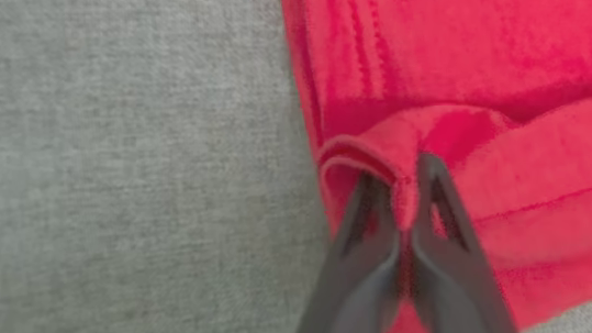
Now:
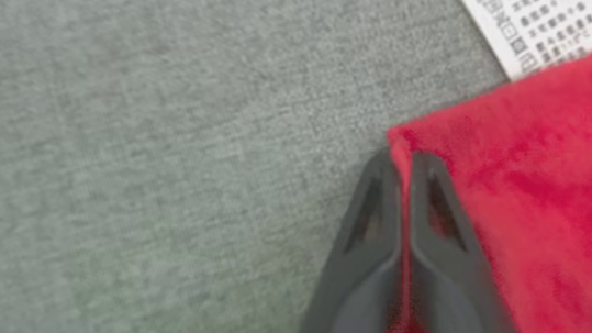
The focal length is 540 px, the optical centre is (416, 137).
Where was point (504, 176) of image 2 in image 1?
out of view
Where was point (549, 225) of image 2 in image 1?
out of view
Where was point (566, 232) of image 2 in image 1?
out of view
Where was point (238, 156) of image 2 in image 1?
out of view
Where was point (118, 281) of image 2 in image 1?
out of view
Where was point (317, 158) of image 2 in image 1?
out of view
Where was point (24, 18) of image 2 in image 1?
out of view
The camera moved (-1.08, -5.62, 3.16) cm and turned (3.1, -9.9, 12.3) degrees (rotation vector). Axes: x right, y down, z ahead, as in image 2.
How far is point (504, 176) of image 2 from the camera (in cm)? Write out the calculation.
Match in image 1: out of view, so can't triangulate
Depth by eye ≈ 9.7 cm
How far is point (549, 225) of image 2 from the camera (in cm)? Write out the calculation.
Match in image 1: out of view, so can't triangulate
Depth by eye ≈ 9.6 cm
